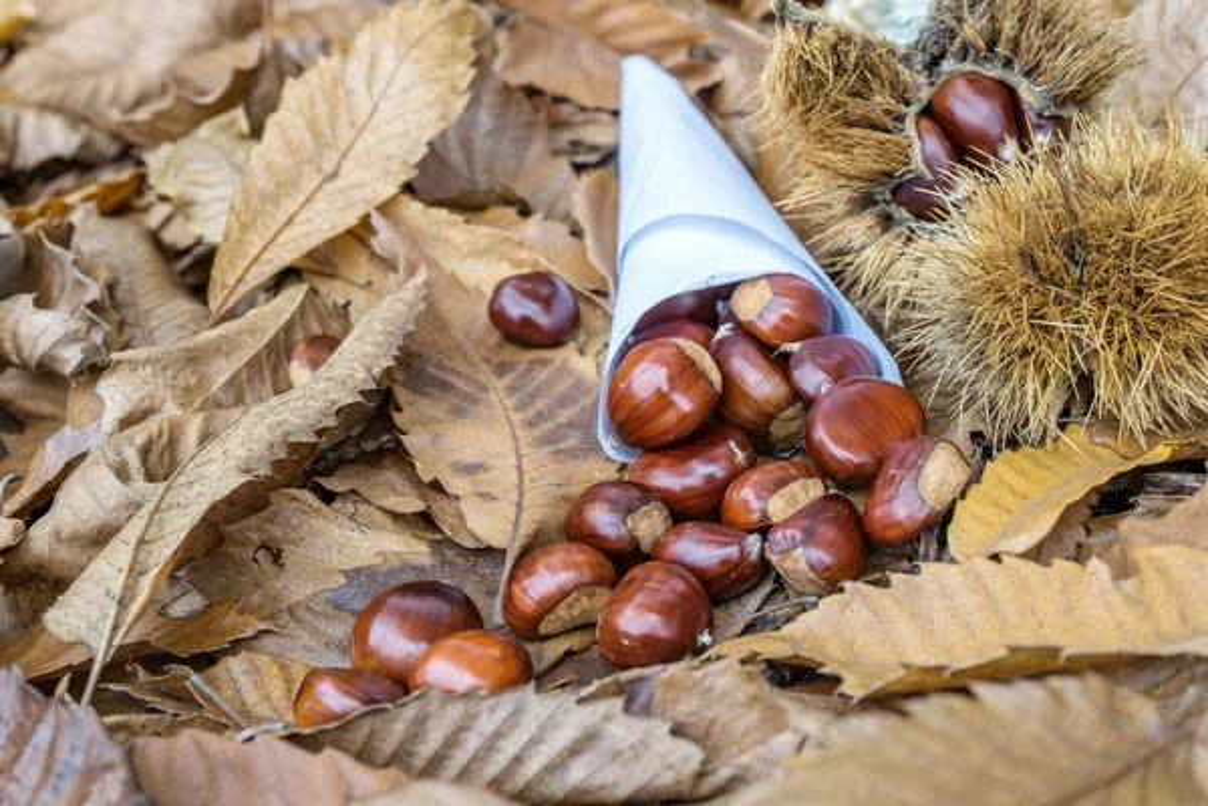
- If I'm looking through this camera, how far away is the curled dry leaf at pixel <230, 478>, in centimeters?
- 39.5 centimeters or so.
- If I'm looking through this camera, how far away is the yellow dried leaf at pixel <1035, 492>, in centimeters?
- 39.3 centimeters or so.
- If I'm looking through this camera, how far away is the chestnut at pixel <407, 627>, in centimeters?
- 38.8 centimeters or so.
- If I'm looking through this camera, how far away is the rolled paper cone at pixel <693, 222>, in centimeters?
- 46.2 centimeters or so.
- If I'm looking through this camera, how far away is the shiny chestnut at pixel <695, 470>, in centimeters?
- 42.4 centimeters or so.
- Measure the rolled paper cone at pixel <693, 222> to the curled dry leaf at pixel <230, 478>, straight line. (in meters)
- Straight line: 0.144 meters.
